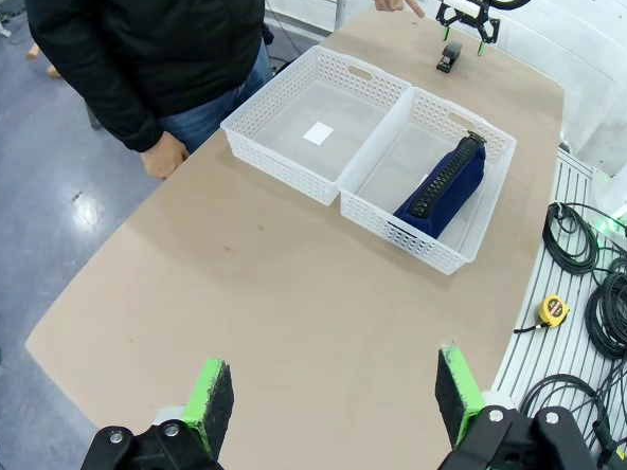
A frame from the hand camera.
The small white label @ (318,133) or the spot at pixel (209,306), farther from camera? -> small white label @ (318,133)
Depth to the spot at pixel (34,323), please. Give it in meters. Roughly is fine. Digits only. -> 1.30
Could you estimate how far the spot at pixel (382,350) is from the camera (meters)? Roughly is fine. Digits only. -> 0.49
